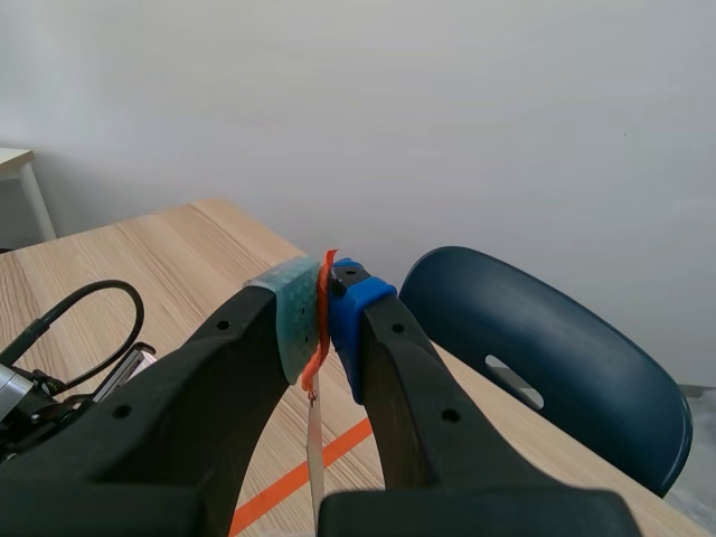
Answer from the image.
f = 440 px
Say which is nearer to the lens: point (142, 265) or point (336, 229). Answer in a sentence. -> Point (142, 265) sits closer.
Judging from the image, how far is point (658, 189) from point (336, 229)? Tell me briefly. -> Around 31.4 inches, point to point.
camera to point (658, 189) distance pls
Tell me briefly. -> 40.7 inches, roughly.
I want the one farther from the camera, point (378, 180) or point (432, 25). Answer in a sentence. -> Point (378, 180) is the farther one.
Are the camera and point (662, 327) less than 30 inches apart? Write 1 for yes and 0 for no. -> 0
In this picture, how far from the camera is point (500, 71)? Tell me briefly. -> Estimated at 36.4 inches.
